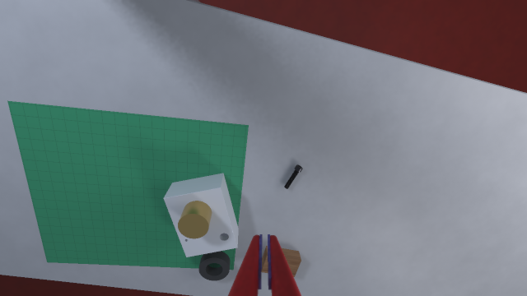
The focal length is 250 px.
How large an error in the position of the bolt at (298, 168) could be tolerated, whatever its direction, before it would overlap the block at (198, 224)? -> Around 96 millimeters.
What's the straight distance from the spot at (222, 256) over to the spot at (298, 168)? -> Around 224 millimeters.
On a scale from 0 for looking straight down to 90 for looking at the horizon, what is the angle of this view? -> Around 21 degrees.
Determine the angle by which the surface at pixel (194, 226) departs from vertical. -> Around 90 degrees.
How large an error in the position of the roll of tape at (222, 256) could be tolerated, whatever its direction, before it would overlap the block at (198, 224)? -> Around 38 millimeters.
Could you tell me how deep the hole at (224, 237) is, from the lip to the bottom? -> Around 10 millimeters.
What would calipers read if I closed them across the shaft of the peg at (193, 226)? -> Around 44 millimeters.
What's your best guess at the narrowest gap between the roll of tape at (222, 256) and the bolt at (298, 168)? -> Around 181 millimeters.
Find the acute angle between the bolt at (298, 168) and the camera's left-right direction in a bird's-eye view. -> Around 61 degrees.
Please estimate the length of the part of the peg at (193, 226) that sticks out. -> Around 32 millimeters.
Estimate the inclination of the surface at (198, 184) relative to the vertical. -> Around 0 degrees.
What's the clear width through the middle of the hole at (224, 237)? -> Around 15 millimeters.
